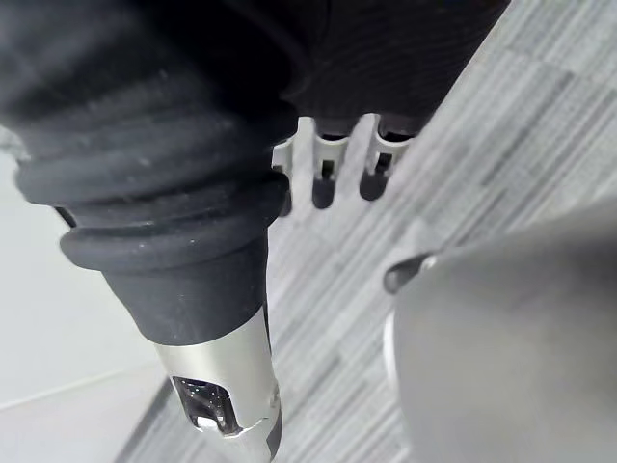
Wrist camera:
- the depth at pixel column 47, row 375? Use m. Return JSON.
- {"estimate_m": 0.518}
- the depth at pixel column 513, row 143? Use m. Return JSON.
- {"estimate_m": 0.501}
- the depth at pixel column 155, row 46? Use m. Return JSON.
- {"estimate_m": 0.038}
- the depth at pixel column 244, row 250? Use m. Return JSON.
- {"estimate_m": 0.060}
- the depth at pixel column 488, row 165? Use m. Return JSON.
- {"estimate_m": 0.511}
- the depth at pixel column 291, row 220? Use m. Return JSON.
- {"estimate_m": 0.655}
